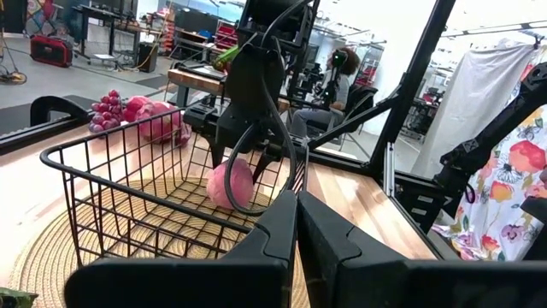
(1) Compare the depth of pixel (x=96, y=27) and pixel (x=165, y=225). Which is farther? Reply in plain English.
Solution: Of pixel (x=96, y=27) and pixel (x=165, y=225), the one sitting further away is pixel (x=96, y=27).
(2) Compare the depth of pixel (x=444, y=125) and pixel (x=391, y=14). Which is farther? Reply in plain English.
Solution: Of pixel (x=444, y=125) and pixel (x=391, y=14), the one sitting further away is pixel (x=391, y=14).
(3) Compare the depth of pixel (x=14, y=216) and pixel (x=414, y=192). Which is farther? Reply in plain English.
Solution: Of pixel (x=14, y=216) and pixel (x=414, y=192), the one sitting further away is pixel (x=414, y=192).
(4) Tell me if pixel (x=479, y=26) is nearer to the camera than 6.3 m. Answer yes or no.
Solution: Yes.
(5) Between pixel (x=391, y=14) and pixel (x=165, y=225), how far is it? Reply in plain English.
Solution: As the crow flies, pixel (x=165, y=225) to pixel (x=391, y=14) is 5.18 m.
